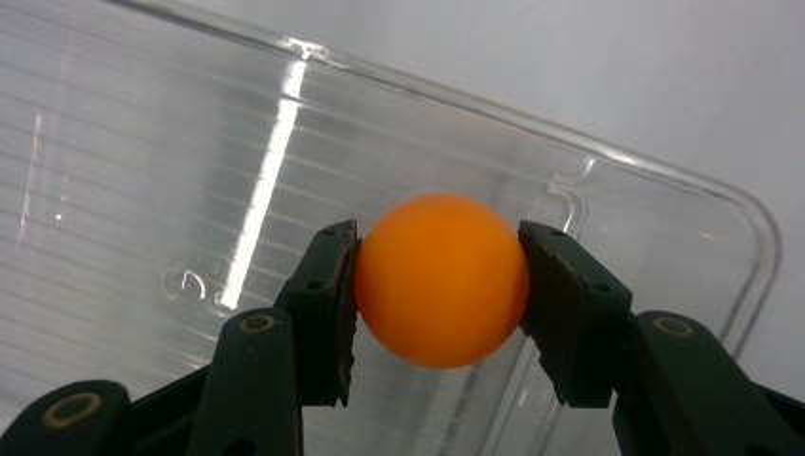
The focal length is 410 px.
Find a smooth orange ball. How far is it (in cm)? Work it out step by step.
Location: (443, 266)
Endpoints: (381, 220), (502, 341)
Apparent size = √((502 - 381)² + (341 - 220)²) = 171 px
Actual size ≈ 3.5 cm
Depth = focal length · actual size / apparent size = 410 · 3.5 / 171 = 8.4 cm
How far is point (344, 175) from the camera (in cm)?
14.1
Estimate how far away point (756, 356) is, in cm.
14.1
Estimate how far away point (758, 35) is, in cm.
12.7
